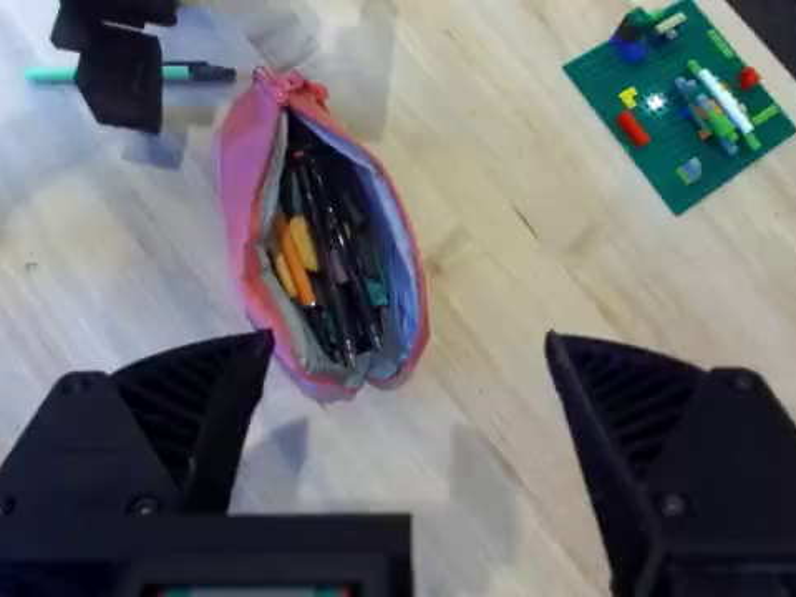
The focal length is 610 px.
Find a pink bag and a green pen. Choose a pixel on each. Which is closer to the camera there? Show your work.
Pink bag: pixel (284, 97), depth ≈ 36.0 cm
Green pen: pixel (176, 72), depth ≈ 45.0 cm
Compare the depths: 36.0 < 45.0
Closer to the camera: pink bag
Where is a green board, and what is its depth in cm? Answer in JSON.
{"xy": [604, 75], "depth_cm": 52.4}
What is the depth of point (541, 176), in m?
0.490
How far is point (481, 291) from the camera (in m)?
0.456
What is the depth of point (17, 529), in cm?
9.9
